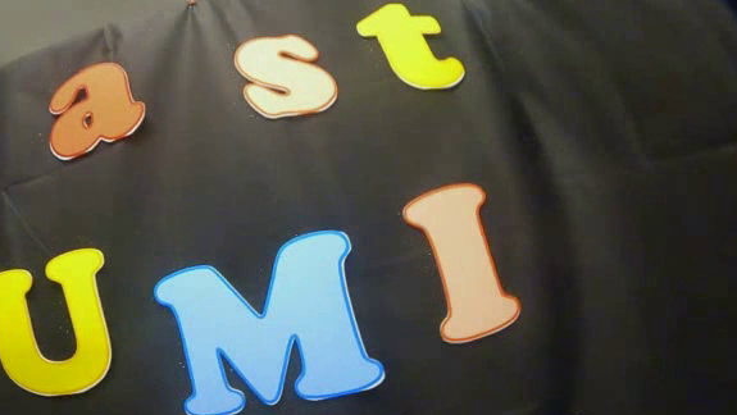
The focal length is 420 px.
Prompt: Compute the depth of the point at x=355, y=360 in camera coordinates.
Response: 628 millimeters

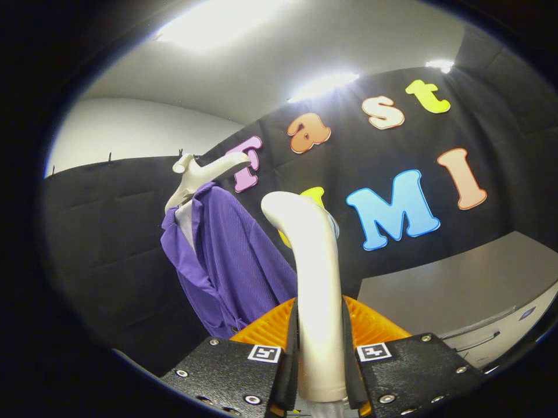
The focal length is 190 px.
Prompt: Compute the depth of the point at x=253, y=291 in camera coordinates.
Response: 342 millimeters

